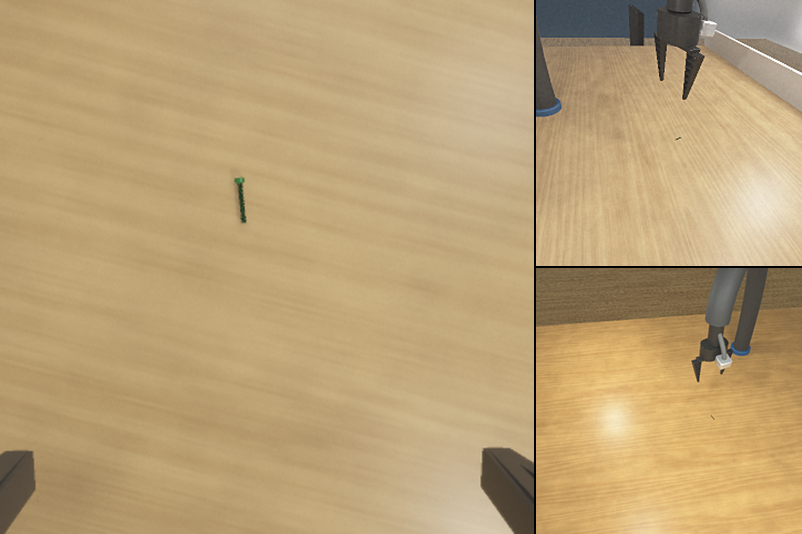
Q: Estimate depth: the bolt near x=241, y=198. Use a full sentence.
A: The bolt near x=241, y=198 is at a depth of 269 mm.
Q: What's the 3D distance the surface at x=40, y=205 to the bolt near x=241, y=198? Use a full sentence.
A: Going straight from the surface at x=40, y=205 to the bolt near x=241, y=198 covers 94 mm.
Q: Find the distance between the surface at x=38, y=519 and the surface at x=43, y=271. Use a full sentence.
A: The direct distance between the surface at x=38, y=519 and the surface at x=43, y=271 works out to 126 mm.
Q: How far are the surface at x=414, y=218 and the surface at x=450, y=27 from each other? Use a full sentence.
A: A string stretched from the surface at x=414, y=218 to the surface at x=450, y=27 would measure 86 mm.
